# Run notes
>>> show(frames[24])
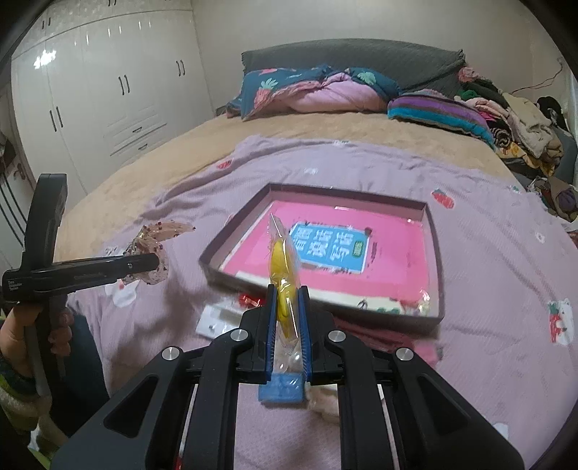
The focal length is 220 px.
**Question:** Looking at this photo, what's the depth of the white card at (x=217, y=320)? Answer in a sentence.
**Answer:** From where the picture was taken, the white card at (x=217, y=320) is about 24.5cm away.

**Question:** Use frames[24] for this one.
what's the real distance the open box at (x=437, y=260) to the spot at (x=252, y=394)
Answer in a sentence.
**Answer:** The segment joining the open box at (x=437, y=260) and the spot at (x=252, y=394) has a length of 27.0cm.

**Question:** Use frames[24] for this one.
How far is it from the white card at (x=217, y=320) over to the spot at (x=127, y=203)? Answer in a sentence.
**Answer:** The actual distance between the white card at (x=217, y=320) and the spot at (x=127, y=203) is close to 60.1cm.

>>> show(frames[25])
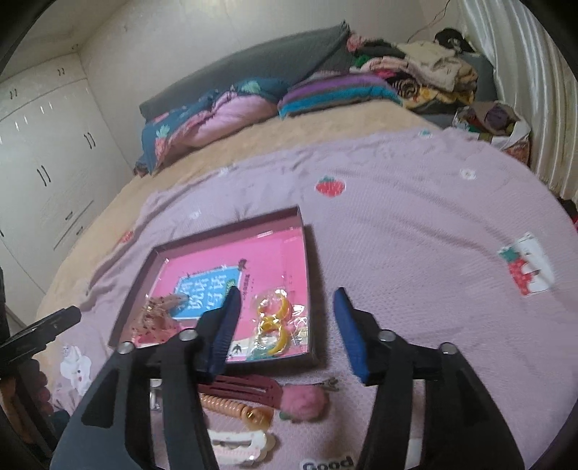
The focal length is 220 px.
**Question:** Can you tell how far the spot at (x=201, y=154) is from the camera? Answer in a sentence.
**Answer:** The camera sees the spot at (x=201, y=154) at a depth of 104.9cm.

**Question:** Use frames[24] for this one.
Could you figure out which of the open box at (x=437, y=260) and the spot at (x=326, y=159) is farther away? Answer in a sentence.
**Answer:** Of the pair the open box at (x=437, y=260) and the spot at (x=326, y=159), the one farther out is the spot at (x=326, y=159).

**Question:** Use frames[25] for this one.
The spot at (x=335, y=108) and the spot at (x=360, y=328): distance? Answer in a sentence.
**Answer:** The spot at (x=360, y=328) lies at a distance from the spot at (x=335, y=108) of about 110.6cm.

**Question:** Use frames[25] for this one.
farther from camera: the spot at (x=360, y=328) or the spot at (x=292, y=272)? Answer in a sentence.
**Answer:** Checking the spot at (x=360, y=328) against the spot at (x=292, y=272), the farther from the camera turns out to be the spot at (x=292, y=272).

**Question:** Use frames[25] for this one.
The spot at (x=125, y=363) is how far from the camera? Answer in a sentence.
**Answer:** Measured from the camera, the spot at (x=125, y=363) is 5.3cm away.

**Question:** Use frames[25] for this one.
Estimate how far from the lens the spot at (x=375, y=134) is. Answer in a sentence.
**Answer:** The spot at (x=375, y=134) is at a depth of 55.2cm.

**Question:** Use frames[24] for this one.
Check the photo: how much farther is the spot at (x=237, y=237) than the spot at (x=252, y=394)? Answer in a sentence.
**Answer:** The additional distance from the camera to the spot at (x=237, y=237), beyond the spot at (x=252, y=394), is 17.3cm.

